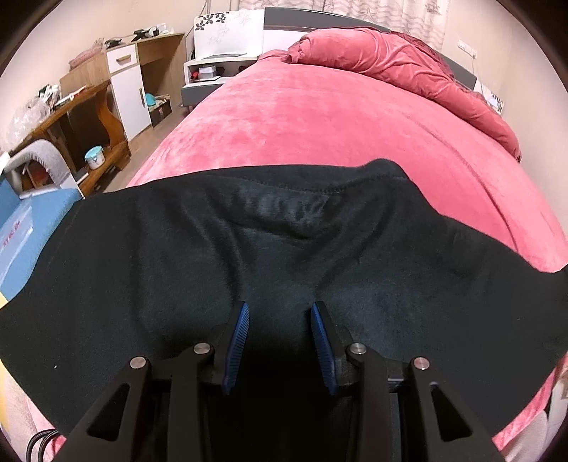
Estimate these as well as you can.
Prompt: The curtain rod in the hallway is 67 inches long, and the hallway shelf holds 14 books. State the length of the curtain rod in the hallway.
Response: 67 inches

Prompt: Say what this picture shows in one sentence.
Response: A dark piece of fabric is spread over a bed with pink bedding, with two dark gripper fingers in front of it.

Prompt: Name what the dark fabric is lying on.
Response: The pink bedding

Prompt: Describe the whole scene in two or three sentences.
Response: The view is of a bedroom, with a large bed covered in pink bedding and a dark cloth spread across its near part. A rumpled pink cover lies at the far end, near the headboard, and a small white bedside unit stands beside it. On the left there is wooden and white furniture with some clutter, and dark gripper fingers reach in from the bottom.

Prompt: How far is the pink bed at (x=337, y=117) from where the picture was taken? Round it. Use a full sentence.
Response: The distance between the lens and the pink bed at (x=337, y=117) is 31 cm.

